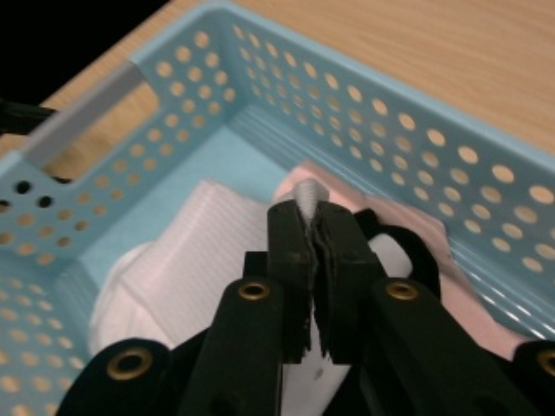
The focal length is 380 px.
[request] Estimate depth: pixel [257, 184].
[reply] about 253 mm
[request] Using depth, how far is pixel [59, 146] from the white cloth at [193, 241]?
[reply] about 92 mm
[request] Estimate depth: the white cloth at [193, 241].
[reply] about 210 mm
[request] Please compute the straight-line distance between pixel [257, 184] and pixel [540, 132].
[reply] about 177 mm
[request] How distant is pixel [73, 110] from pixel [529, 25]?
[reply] about 306 mm
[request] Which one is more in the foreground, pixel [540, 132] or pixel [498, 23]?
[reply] pixel [540, 132]
